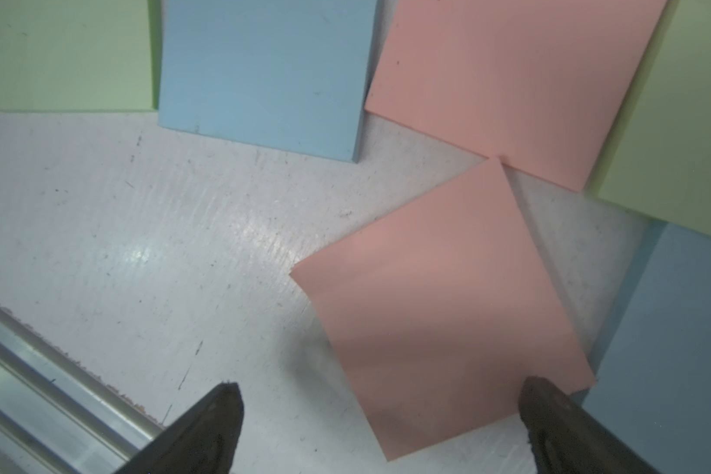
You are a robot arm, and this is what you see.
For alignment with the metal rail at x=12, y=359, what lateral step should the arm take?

My estimate is 165 mm left.

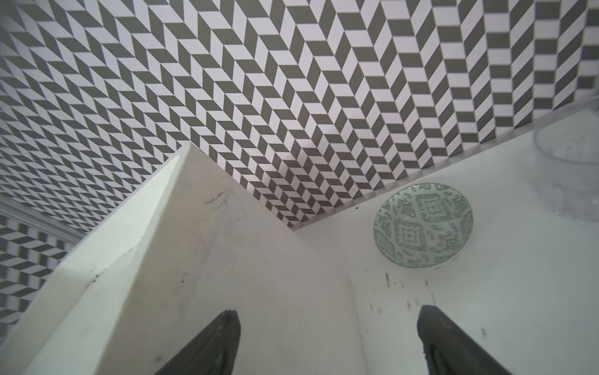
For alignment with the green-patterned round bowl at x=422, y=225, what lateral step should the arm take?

My estimate is 157 mm right.

